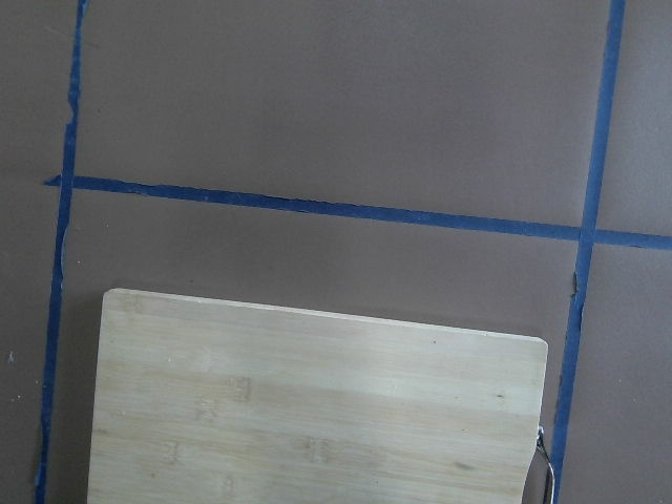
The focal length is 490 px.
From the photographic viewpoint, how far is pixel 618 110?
1.165ft

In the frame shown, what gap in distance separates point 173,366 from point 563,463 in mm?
303

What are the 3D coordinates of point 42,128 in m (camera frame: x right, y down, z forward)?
(-0.234, -0.097, 0.385)

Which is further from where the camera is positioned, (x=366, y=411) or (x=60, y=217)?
(x=60, y=217)

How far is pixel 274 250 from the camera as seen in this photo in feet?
1.231

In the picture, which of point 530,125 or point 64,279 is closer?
point 530,125

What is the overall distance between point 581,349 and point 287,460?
23.5cm

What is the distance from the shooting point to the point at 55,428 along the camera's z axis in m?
0.391

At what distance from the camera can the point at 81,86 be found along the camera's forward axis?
1.253 ft

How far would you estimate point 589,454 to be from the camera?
1.193 feet

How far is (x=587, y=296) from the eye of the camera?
1.183 feet

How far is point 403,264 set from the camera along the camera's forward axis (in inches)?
14.52

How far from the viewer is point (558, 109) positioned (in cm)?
35.8

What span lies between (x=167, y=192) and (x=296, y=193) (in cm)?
10.2

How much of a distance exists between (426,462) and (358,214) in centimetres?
19.1

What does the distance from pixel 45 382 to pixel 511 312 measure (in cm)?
37.2

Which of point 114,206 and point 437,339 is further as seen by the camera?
point 114,206

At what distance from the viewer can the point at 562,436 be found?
1.197 ft

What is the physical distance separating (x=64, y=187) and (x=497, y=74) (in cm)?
34.6

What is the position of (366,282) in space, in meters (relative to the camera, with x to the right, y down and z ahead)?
(0.023, 0.025, 0.371)

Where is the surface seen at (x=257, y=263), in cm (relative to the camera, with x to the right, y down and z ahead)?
(-6.2, 1.0, 37.6)
